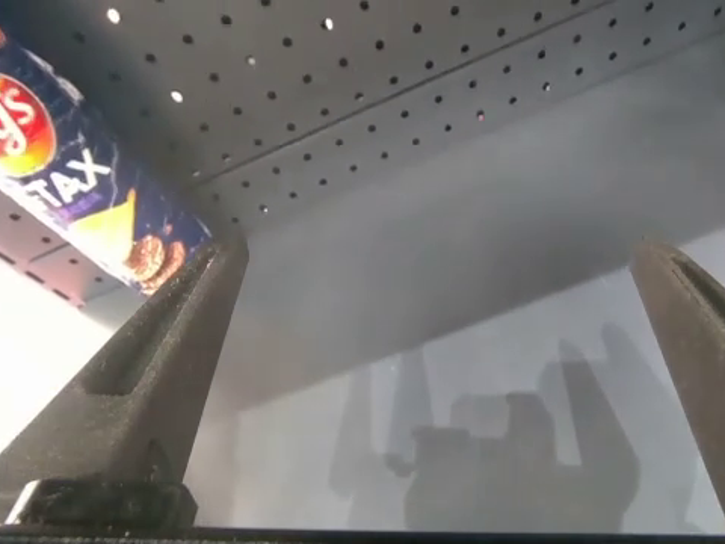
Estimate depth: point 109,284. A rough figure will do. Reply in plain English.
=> Roughly 16 in.
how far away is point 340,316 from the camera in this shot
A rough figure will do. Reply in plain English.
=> Point 340,316 sits about 12 in away.
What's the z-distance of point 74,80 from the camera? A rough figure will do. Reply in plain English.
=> Around 11 in.
